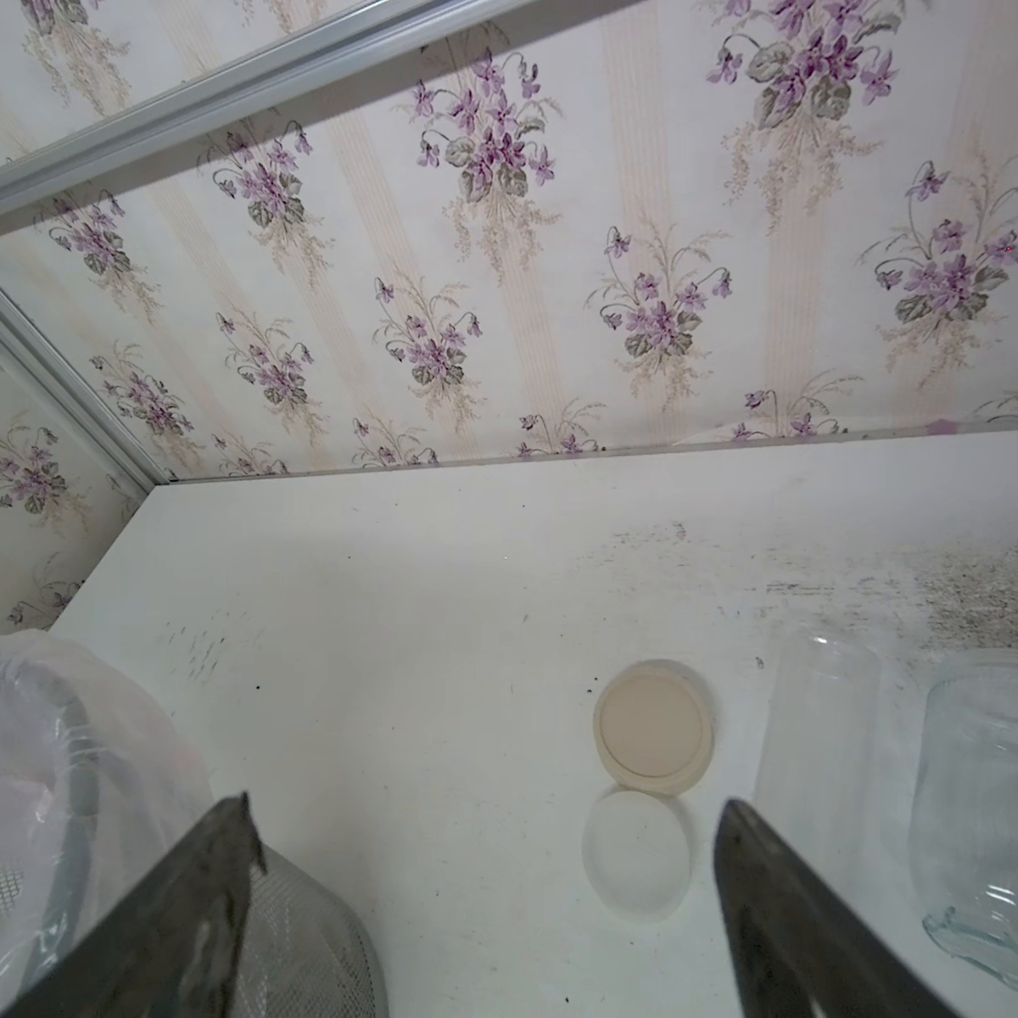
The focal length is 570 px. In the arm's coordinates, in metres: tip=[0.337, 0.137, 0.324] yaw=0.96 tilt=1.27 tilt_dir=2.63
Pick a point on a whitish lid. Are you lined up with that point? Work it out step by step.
Whitish lid: at (636, 851)
Spot straight below the gripper: below the picture
Offset right in the picture ≈ -0.001 m
Offset up in the picture ≈ 0.085 m
Picture right, in the arm's axes = (cos(yaw), sin(yaw)) = (cos(0.96), sin(0.96)) = (0.574, 0.819)
Picture up, in the arm's axes = (-sin(yaw), cos(yaw)) = (-0.819, 0.574)
Move = offset right × picture right + offset up × picture up = -0.001 × (0.574, 0.819) + 0.085 × (-0.819, 0.574) = (-0.070, 0.048) m
New position = tip + move = (0.337, 0.137) + (-0.070, 0.048) = (0.267, 0.185) m
Distance to move = √((-0.070)² + 0.048²) = 0.085 m
Lined up (within 0.02 m)? 0.085 ≥ 0.02, so no
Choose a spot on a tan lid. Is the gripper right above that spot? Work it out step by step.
Tan lid: at (654, 728)
Spot straight below the gripper: below the picture
Offset right in the picture ≈ 0.026 m
Offset up in the picture ≈ 0.154 m
Picture right, in the arm's axes = (cos(yaw), sin(yaw)) = (cos(0.96), sin(0.96)) = (0.574, 0.819)
Picture up, in the arm's axes = (-sin(yaw), cos(yaw)) = (-0.819, 0.574)
Move = offset right × picture right + offset up × picture up = 0.026 × (0.574, 0.819) + 0.154 × (-0.819, 0.574) = (-0.111, 0.110) m
New position = tip + move = (0.337, 0.137) + (-0.111, 0.110) = (0.226, 0.247) m
Distance to move = √((-0.111)² + 0.110²) = 0.156 m
Lined up (within 0.02 m)? 0.156 ≥ 0.02, so no
